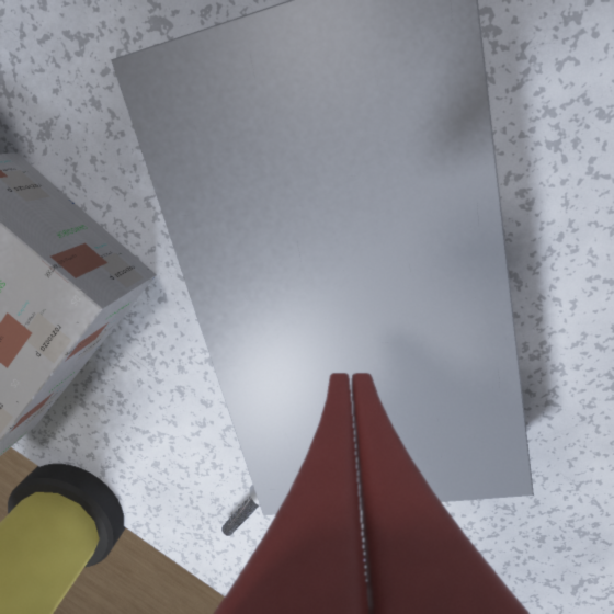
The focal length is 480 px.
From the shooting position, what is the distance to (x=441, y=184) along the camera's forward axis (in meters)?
0.210

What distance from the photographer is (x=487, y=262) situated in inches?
8.60

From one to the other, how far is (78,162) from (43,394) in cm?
14.2

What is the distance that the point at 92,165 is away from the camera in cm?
28.7

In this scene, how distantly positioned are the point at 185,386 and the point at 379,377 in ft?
0.491

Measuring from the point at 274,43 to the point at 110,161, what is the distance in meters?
0.136

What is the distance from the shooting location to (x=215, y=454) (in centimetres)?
34.9

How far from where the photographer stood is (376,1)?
19.0 centimetres

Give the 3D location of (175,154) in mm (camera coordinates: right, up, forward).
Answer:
(-61, 72, 224)

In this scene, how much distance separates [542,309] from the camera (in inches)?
10.81

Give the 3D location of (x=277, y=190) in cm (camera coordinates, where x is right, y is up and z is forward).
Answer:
(-1.4, 5.4, 22.2)

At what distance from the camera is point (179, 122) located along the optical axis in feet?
0.717

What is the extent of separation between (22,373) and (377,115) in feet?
0.769

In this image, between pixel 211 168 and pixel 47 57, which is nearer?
pixel 211 168

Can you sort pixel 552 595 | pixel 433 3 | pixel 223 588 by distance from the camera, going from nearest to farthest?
1. pixel 433 3
2. pixel 552 595
3. pixel 223 588

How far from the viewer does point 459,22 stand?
188 millimetres
